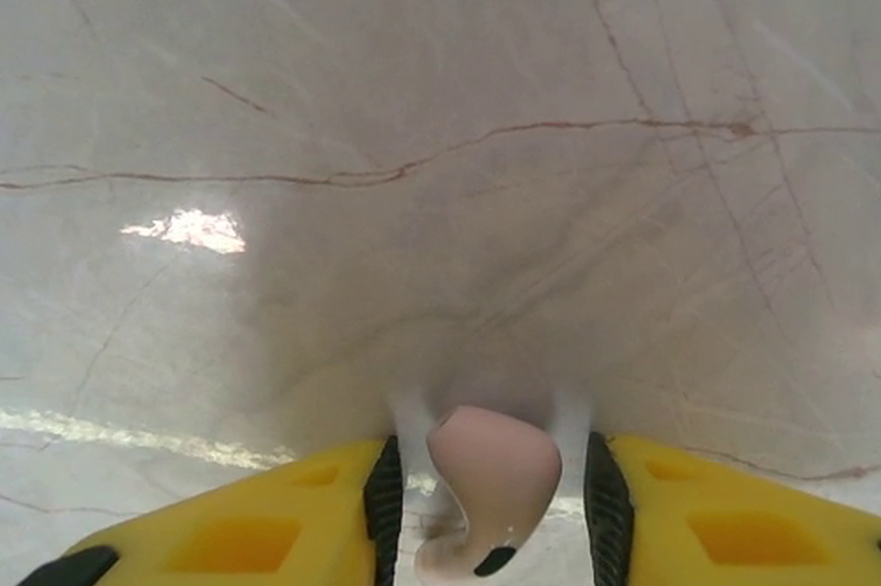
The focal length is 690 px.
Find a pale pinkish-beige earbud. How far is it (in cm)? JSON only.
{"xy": [498, 462], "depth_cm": 8.3}
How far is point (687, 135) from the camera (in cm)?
7.2
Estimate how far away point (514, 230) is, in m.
0.08
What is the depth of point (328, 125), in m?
0.07
